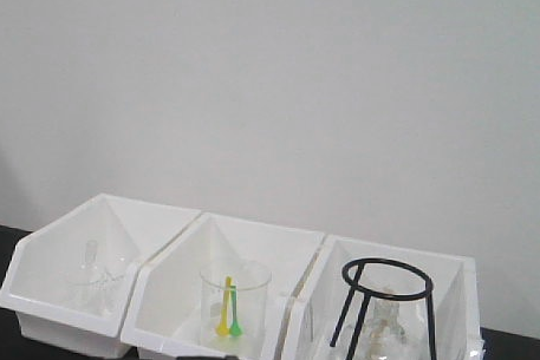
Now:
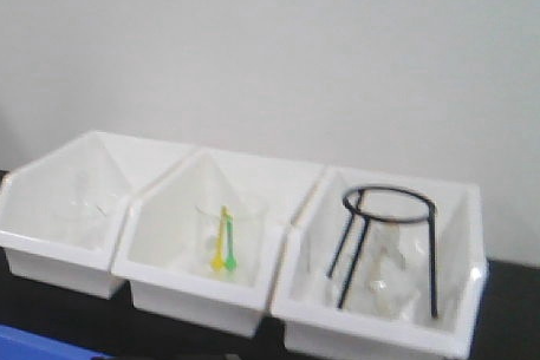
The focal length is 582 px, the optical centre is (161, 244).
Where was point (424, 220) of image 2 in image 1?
[421, 296]
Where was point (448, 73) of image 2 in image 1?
[443, 151]
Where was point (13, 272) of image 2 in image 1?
[25, 335]
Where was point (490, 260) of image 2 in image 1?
[490, 331]
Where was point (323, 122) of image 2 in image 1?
[324, 192]
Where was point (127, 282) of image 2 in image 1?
[134, 349]
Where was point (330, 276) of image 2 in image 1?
[333, 346]
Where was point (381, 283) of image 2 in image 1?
[382, 356]
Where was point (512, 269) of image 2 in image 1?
[511, 339]
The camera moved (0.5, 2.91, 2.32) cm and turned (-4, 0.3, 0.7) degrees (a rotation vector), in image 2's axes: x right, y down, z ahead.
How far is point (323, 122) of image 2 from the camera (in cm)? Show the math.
Match in image 1: (324, 192)
Lens distortion: small
Corrected for the turn = (324, 192) rotated by (4, -0.3, -0.7) degrees = (321, 149)
Shift in y = 149 - 122 = 27 px
Pixels from centre = 149 - 244 = -95 px
Depth = (focal length · move down - pixels from centre · move ahead) / shift = (582 · 2.91 - (-95) · 2.32) / 27 = (1693.62 - (-220.4)) / 27 = 1914.02 / 27 = 70.9 cm
